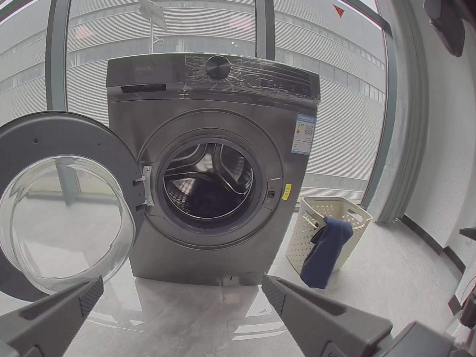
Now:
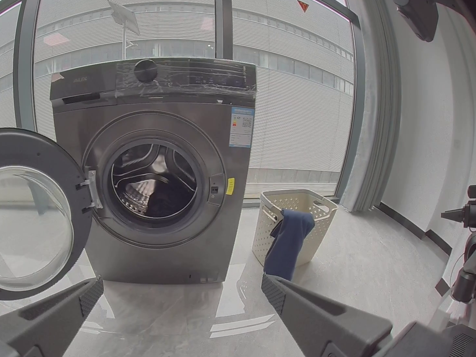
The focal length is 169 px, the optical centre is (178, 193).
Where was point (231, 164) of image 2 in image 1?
[290, 170]
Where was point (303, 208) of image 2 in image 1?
[337, 216]
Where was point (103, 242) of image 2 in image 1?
[148, 240]
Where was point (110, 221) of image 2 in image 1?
[159, 219]
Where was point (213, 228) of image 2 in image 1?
[263, 231]
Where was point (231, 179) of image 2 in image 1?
[288, 185]
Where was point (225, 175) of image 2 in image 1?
[284, 180]
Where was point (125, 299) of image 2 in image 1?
[163, 298]
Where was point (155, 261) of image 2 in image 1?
[199, 262]
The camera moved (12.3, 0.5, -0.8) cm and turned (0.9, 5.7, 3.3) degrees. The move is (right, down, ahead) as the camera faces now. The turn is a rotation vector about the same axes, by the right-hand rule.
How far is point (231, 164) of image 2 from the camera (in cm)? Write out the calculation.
In image 1: (290, 170)
Lens distortion: too large to triangulate
Estimated depth ~ 47.5 cm
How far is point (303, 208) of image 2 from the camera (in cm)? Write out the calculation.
In image 1: (337, 216)
Lens distortion: too large to triangulate
Estimated depth ~ 85.4 cm
